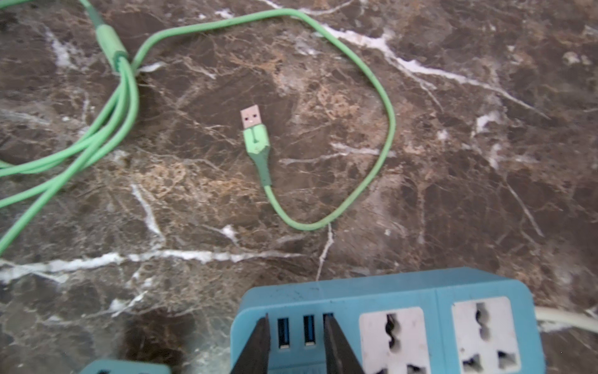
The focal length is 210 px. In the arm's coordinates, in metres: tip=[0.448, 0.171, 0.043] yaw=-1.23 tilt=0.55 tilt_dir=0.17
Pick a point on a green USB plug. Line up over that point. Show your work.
Green USB plug: at (253, 130)
Where the gripper would land: (297, 307)
Gap right in the picture ≈ -0.024 m
Gap up in the picture ≈ 0.087 m
Picture right, in the arm's axes = (cos(yaw), sin(yaw)) = (cos(-1.23), sin(-1.23)) = (0.334, -0.942)
Picture up, in the arm's axes = (-sin(yaw), cos(yaw)) = (0.942, 0.334)
Move = gap right · picture right + gap up · picture up = -0.024 · (0.334, -0.942) + 0.087 · (0.942, 0.334) = (0.074, 0.052) m
Goal = tip + move = (0.448, 0.171) + (0.074, 0.052) = (0.522, 0.223) m
Length of the move = √(0.074² + 0.052²) = 0.090 m
Lined up before the move (within 0.02 m)? 0.090 ≥ 0.02, so no
